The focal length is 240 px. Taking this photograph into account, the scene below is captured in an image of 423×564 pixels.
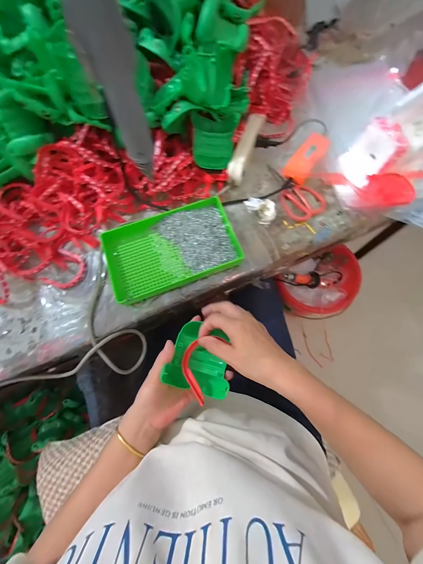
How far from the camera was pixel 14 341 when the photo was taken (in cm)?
44.1

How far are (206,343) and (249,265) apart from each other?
0.703 feet

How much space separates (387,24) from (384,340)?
2.03 meters

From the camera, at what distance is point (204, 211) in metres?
0.49

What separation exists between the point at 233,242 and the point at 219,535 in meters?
0.40

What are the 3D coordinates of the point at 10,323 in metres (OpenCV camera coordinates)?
(-0.385, 0.079, 0.453)

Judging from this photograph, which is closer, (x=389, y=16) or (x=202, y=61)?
(x=202, y=61)

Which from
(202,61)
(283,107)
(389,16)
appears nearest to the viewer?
(202,61)

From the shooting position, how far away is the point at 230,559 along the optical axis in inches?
6.63

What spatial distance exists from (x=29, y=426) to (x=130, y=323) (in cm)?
62.2

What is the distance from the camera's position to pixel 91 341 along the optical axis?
44.5 centimetres

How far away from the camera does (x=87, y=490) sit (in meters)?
0.31

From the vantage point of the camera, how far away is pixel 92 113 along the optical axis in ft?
1.34

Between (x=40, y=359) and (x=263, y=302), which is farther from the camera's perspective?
(x=263, y=302)

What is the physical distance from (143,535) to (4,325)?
0.44 metres

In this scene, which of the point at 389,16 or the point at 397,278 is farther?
the point at 397,278

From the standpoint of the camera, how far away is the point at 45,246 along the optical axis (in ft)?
1.54

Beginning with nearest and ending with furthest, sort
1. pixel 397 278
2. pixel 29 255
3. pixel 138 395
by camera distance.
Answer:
pixel 138 395 → pixel 29 255 → pixel 397 278

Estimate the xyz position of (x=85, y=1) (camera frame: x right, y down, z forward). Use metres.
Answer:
(-0.092, -0.204, 0.172)

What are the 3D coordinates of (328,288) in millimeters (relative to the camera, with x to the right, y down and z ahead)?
(452, 23, 918)

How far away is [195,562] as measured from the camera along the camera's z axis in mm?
179

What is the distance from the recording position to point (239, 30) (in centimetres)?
44.6

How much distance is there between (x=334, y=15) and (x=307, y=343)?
1.53m
